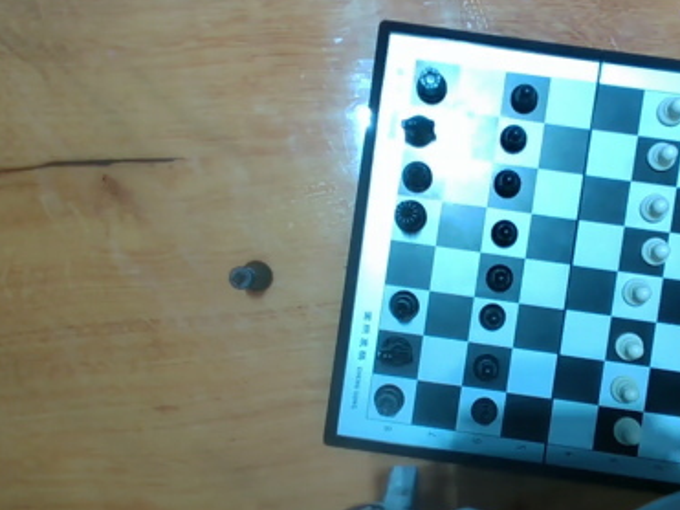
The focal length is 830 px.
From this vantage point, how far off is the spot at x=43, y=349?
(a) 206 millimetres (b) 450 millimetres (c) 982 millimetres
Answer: b
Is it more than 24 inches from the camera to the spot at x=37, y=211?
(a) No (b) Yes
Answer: a
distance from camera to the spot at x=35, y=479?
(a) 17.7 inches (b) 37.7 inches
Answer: a
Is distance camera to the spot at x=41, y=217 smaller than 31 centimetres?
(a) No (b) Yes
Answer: a
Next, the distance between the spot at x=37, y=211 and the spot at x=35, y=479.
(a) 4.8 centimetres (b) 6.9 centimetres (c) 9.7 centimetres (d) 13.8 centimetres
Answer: d
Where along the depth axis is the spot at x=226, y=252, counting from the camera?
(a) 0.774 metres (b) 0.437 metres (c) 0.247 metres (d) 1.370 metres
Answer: b
